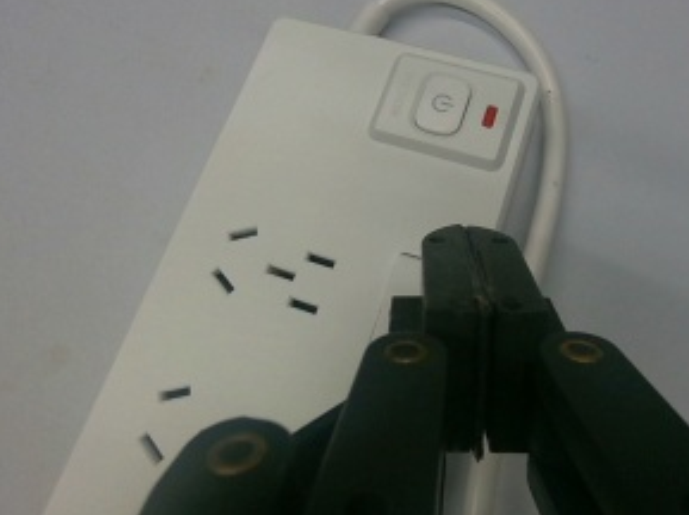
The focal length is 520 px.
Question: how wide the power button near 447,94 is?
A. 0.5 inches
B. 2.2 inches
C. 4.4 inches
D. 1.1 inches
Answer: A.

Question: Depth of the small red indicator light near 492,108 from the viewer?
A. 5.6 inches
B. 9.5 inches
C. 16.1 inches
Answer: A.

